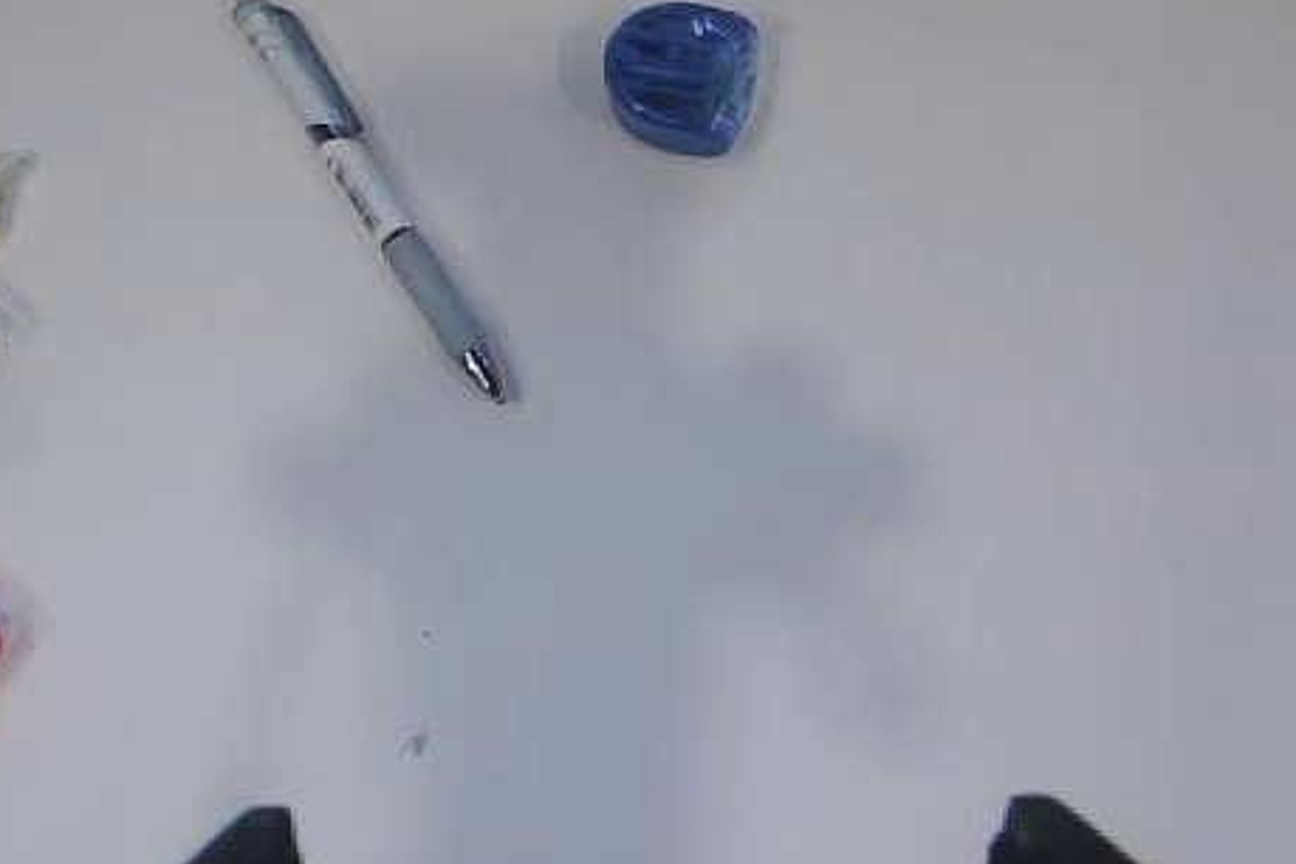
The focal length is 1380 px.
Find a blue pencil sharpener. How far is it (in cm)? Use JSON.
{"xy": [679, 55], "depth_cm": 37.7}
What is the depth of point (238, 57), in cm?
40.2
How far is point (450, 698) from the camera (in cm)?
37.4
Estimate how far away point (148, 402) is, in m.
0.392
